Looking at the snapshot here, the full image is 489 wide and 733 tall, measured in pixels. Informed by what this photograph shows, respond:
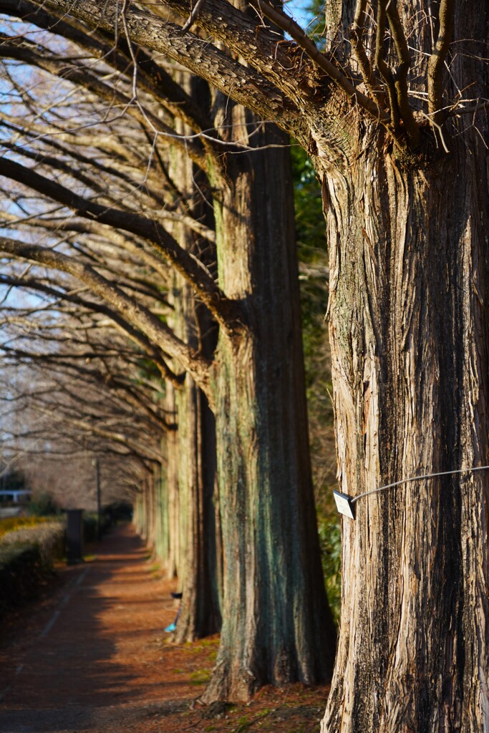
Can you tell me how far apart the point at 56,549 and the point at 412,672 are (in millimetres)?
25831

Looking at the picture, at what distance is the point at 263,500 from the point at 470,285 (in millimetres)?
4063

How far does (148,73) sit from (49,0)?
2.49 metres

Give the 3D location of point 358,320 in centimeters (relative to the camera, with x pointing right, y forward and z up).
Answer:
(61, 417, 25)

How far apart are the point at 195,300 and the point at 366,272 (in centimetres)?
701

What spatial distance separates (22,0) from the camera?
7.11 m

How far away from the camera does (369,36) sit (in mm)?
4270

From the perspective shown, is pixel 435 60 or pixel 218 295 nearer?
pixel 435 60

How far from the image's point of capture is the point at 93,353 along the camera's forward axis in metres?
13.0

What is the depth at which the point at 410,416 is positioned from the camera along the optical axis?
156 inches

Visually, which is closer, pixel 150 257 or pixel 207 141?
pixel 207 141

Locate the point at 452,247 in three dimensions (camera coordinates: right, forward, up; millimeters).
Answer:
(1068, 4031, 613)

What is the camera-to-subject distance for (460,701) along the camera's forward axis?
3793mm

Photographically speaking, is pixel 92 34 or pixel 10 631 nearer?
pixel 92 34

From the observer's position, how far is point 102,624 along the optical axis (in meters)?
14.7

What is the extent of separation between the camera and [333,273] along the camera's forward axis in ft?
14.4

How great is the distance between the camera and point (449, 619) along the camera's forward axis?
12.6ft

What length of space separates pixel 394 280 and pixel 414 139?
0.71 m

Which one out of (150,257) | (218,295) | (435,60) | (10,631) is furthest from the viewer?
(10,631)

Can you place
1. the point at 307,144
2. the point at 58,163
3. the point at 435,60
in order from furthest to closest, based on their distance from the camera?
1. the point at 58,163
2. the point at 307,144
3. the point at 435,60

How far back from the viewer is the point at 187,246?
12.5 metres

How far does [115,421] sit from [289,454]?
41.2ft

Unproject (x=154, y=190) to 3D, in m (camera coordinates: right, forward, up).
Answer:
(-1.68, 14.56, 3.28)
